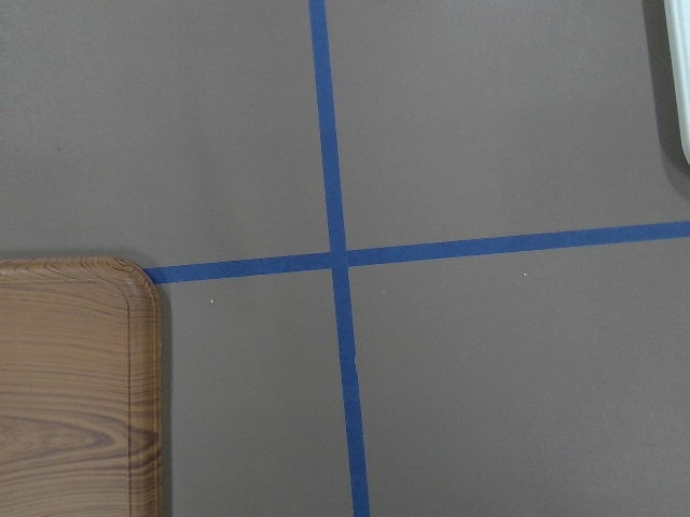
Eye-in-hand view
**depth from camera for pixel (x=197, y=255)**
30.2 centimeters.

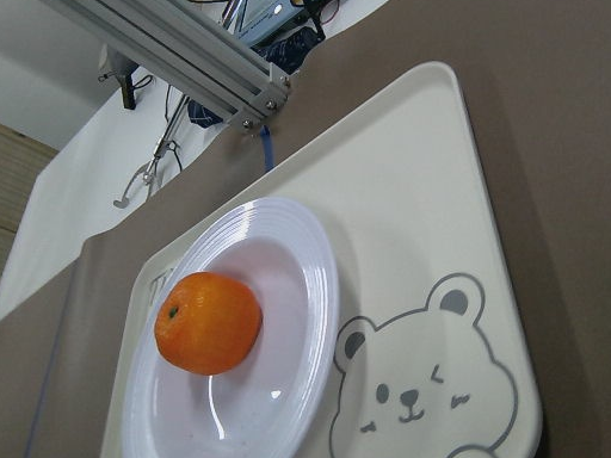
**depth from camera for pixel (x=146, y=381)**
43.5 centimeters.

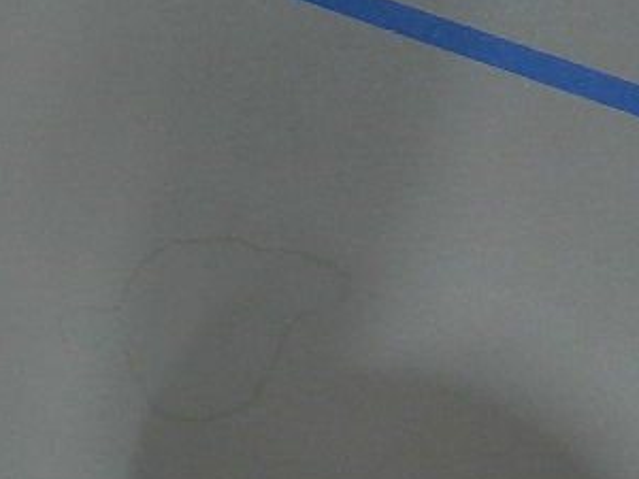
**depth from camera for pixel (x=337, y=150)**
34.7 centimeters.

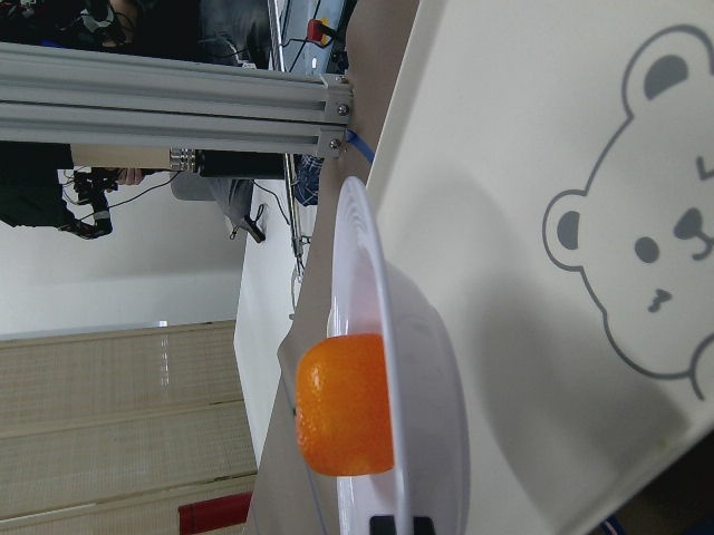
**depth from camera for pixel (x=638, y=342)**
20.0 centimeters.

